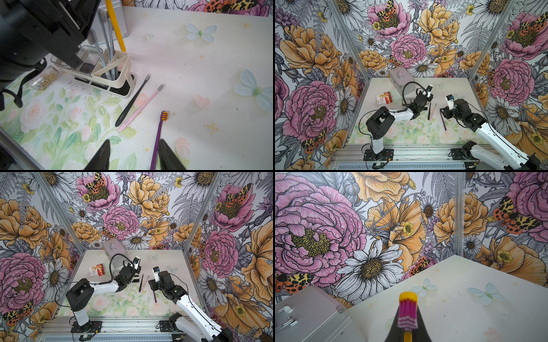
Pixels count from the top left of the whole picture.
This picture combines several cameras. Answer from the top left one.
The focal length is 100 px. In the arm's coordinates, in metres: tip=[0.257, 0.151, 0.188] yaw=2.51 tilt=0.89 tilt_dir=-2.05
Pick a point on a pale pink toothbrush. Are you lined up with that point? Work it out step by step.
Pale pink toothbrush: at (141, 107)
Going straight down, the gripper lands at: (146, 136)
Offset right in the picture ≈ -0.011 m
Offset up in the picture ≈ 0.078 m
Picture right, in the arm's axes = (cos(yaw), sin(yaw)) = (cos(2.51), sin(2.51)) = (-0.807, 0.590)
Picture up, in the arm's axes = (-sin(yaw), cos(yaw)) = (-0.590, -0.807)
Move = offset right × picture right + offset up × picture up = -0.011 × (-0.807, 0.590) + 0.078 × (-0.590, -0.807) = (-0.037, -0.069) m
Goal = tip + move = (0.257, 0.151) + (-0.037, -0.069) = (0.220, 0.082) m
Distance to move = √((-0.037)² + (-0.069)²) = 0.078 m
Lined up (within 0.02 m)? 0.078 ≥ 0.02, so no
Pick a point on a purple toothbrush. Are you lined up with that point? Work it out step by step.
Purple toothbrush: at (159, 132)
Going straight down, the gripper lands at: (146, 136)
Offset right in the picture ≈ 0.036 m
Offset up in the picture ≈ 0.010 m
Picture right, in the arm's axes = (cos(yaw), sin(yaw)) = (cos(2.51), sin(2.51)) = (-0.807, 0.590)
Picture up, in the arm's axes = (-sin(yaw), cos(yaw)) = (-0.590, -0.807)
Move = offset right × picture right + offset up × picture up = 0.036 × (-0.807, 0.590) + 0.010 × (-0.590, -0.807) = (-0.035, 0.013) m
Goal = tip + move = (0.257, 0.151) + (-0.035, 0.013) = (0.222, 0.164) m
Distance to move = √((-0.035)² + 0.013²) = 0.037 m
Lined up (within 0.02 m)? 0.037 ≥ 0.02, so no
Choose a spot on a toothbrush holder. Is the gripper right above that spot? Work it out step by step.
Toothbrush holder: at (122, 70)
Going straight down, the gripper lands at: (146, 136)
Offset right in the picture ≈ -0.041 m
Offset up in the picture ≈ 0.130 m
Picture right, in the arm's axes = (cos(yaw), sin(yaw)) = (cos(2.51), sin(2.51)) = (-0.807, 0.590)
Picture up, in the arm's axes = (-sin(yaw), cos(yaw)) = (-0.590, -0.807)
Move = offset right × picture right + offset up × picture up = -0.041 × (-0.807, 0.590) + 0.130 × (-0.590, -0.807) = (-0.044, -0.129) m
Goal = tip + move = (0.257, 0.151) + (-0.044, -0.129) = (0.213, 0.022) m
Distance to move = √((-0.044)² + (-0.129)²) = 0.136 m
Lined up (within 0.02 m)? 0.136 ≥ 0.02, so no
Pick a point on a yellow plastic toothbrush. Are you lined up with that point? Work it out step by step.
Yellow plastic toothbrush: at (116, 29)
Going straight down, the gripper lands at: (146, 136)
Offset right in the picture ≈ -0.032 m
Offset up in the picture ≈ 0.165 m
Picture right, in the arm's axes = (cos(yaw), sin(yaw)) = (cos(2.51), sin(2.51)) = (-0.807, 0.590)
Picture up, in the arm's axes = (-sin(yaw), cos(yaw)) = (-0.590, -0.807)
Move = offset right × picture right + offset up × picture up = -0.032 × (-0.807, 0.590) + 0.165 × (-0.590, -0.807) = (-0.072, -0.152) m
Goal = tip + move = (0.257, 0.151) + (-0.072, -0.152) = (0.185, -0.001) m
Distance to move = √((-0.072)² + (-0.152)²) = 0.168 m
Lined up (within 0.02 m)? 0.168 ≥ 0.02, so no
